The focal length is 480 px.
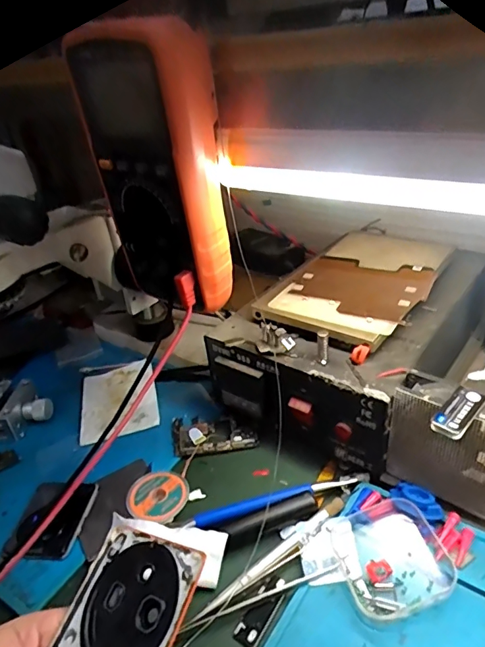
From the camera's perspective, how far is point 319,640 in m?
0.27

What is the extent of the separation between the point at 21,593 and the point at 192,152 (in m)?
0.31

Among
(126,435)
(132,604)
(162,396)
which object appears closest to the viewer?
(132,604)

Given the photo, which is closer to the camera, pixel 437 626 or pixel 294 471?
pixel 437 626

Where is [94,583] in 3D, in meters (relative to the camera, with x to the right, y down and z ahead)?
(-0.080, 0.140, 0.258)

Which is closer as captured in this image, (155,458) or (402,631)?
(402,631)

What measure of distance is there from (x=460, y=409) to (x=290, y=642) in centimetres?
16.9

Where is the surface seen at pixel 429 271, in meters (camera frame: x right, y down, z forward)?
(0.167, -0.046, 0.426)

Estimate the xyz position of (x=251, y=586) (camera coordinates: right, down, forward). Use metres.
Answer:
(0.006, 0.166, 0.301)

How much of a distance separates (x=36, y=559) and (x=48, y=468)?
0.09 meters

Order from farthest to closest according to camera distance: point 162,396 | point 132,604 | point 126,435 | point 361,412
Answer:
point 162,396 → point 126,435 → point 361,412 → point 132,604

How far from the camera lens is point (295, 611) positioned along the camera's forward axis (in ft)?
0.95

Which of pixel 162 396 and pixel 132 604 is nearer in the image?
pixel 132 604

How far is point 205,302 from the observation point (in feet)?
1.09

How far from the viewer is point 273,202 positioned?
26.06 inches

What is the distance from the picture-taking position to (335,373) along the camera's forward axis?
34.8 cm

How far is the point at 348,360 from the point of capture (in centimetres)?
35.7

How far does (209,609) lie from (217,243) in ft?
0.75

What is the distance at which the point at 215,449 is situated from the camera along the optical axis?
16.13 inches

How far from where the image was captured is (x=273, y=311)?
40.4 centimetres

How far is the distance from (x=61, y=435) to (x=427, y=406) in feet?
1.04

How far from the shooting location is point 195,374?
1.618ft

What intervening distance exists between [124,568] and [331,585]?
0.13 meters
